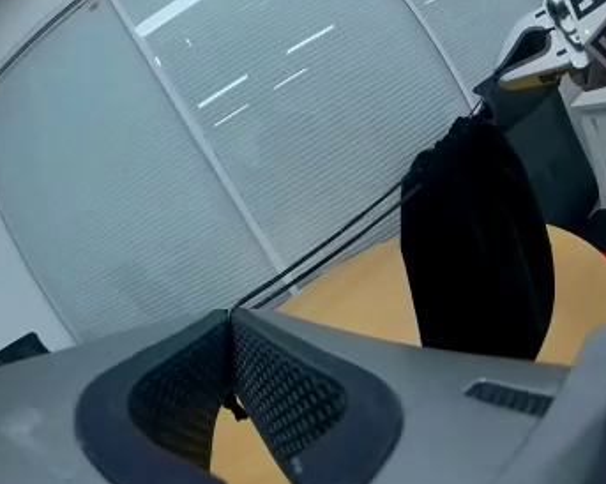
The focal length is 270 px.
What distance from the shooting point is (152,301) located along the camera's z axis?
1.061 metres

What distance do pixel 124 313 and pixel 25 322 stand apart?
0.507m

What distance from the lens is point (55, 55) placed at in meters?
0.649

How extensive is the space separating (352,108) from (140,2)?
1.021 metres

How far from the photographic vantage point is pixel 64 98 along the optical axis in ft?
2.374

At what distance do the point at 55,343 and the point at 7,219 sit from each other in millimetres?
680

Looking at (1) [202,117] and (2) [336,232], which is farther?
(2) [336,232]

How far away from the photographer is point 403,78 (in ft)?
3.278

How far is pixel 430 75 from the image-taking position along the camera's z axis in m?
1.017

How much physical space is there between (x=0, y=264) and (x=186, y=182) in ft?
3.383

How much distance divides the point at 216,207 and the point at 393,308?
2.296ft

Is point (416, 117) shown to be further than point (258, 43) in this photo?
Yes

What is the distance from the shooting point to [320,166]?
3.384 ft

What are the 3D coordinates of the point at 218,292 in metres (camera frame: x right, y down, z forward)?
(-0.346, 0.222, 1.101)

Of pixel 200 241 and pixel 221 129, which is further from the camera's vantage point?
pixel 200 241

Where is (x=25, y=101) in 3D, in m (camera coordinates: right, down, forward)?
(-1.243, -0.601, 0.670)

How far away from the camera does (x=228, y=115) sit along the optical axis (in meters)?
0.907

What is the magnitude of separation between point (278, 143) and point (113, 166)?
2.256 ft

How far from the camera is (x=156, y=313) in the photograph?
1.081 meters

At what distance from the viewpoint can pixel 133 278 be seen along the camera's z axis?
1.015 m

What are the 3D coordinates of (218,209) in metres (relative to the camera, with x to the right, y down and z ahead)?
(-0.327, -0.122, 1.002)
